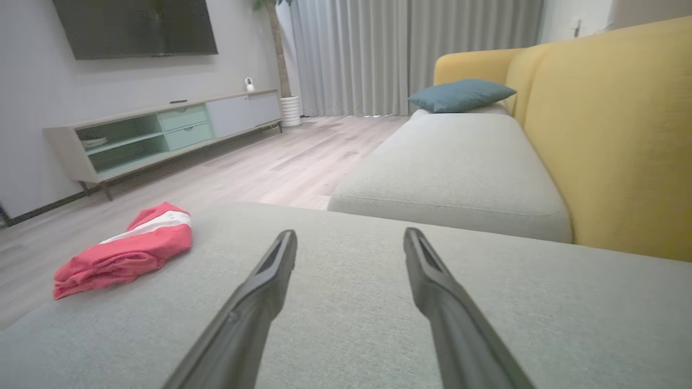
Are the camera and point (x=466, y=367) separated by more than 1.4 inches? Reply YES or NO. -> YES.
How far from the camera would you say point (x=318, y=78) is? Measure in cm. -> ~385.0 centimetres.
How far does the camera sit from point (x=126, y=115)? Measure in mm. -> ~1782 millimetres.
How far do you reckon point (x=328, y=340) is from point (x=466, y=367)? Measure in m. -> ~0.233 metres.
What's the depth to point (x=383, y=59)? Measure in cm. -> ~338.2 centimetres.
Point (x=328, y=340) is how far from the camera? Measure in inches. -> ~10.6 inches.
